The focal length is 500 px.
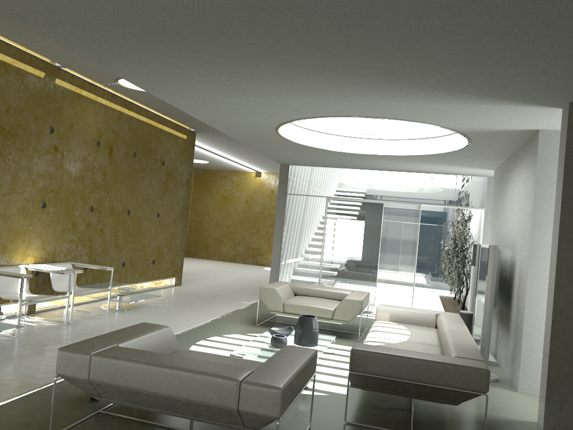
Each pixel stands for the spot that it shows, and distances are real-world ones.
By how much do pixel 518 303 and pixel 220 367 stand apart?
12.4 feet

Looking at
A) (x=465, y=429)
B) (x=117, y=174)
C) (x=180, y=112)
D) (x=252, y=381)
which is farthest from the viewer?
(x=180, y=112)

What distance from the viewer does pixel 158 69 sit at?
4.26 metres

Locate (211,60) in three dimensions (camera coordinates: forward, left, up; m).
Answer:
(3.89, 0.59, 1.21)

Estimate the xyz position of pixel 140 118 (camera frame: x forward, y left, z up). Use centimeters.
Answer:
(861, 254, 168)

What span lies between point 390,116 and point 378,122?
1538 mm

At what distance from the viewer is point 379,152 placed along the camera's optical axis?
762 cm

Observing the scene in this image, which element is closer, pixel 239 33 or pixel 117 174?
pixel 239 33

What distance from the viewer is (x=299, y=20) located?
118 inches

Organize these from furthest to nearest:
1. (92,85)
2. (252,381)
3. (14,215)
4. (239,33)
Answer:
(92,85), (14,215), (239,33), (252,381)

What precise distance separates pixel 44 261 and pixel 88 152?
172 cm

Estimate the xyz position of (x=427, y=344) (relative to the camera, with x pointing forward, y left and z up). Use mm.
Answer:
(5026, -1431, -1306)

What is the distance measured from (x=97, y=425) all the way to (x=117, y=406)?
0.35m

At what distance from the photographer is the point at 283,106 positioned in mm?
5140

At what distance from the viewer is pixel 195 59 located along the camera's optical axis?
3.90 m

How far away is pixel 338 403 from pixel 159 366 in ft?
6.27

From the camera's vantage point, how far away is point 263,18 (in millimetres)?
2994

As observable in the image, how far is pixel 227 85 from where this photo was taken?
4571 millimetres

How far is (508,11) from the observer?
2.62 m

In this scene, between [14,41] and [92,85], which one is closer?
[14,41]

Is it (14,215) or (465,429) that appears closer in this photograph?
(465,429)

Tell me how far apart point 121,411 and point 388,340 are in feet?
8.55

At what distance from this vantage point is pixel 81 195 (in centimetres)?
729
